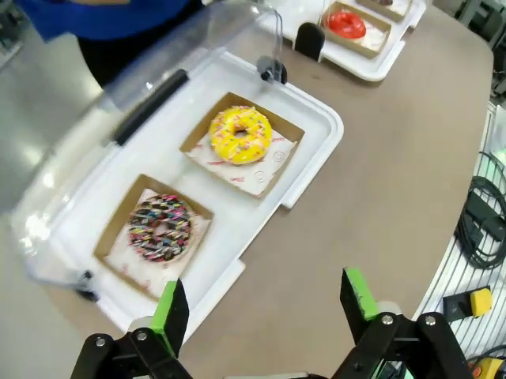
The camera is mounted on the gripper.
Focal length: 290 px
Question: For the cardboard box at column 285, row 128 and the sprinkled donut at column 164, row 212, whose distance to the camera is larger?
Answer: cardboard box

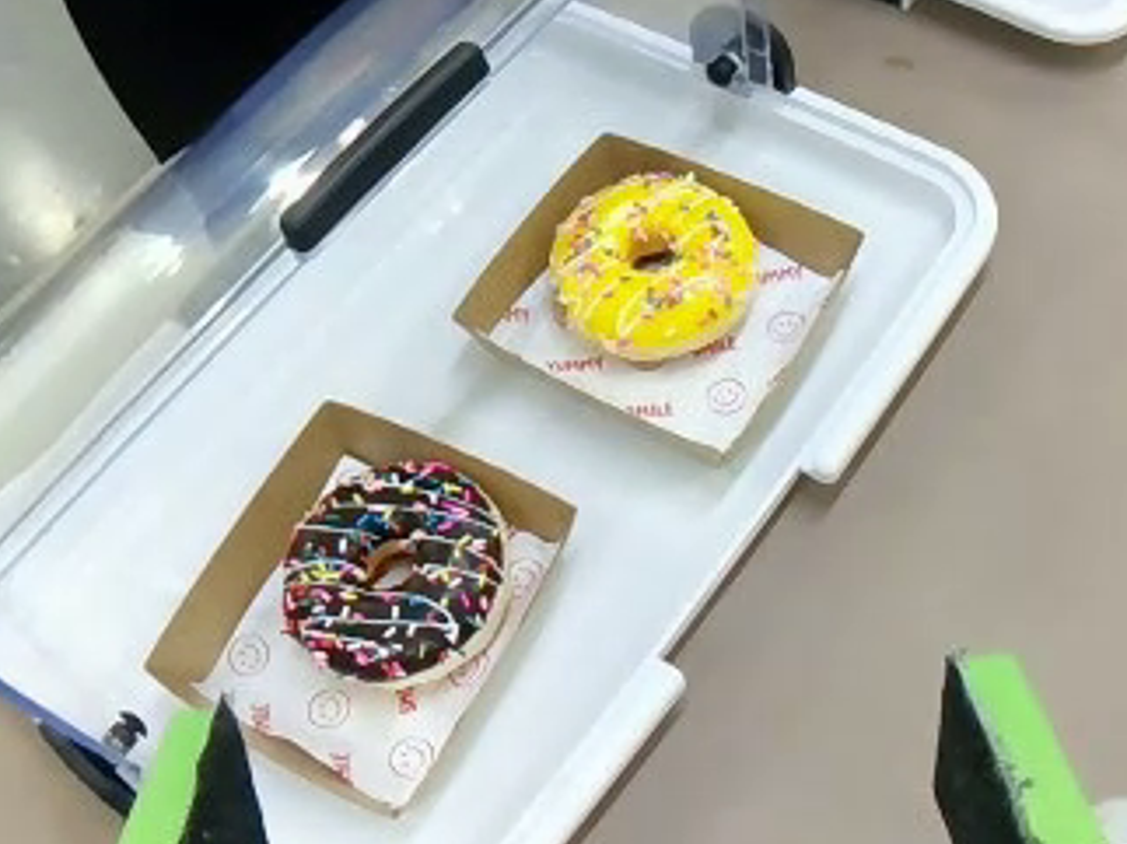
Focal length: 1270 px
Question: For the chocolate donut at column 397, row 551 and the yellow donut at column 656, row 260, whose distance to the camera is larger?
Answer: yellow donut

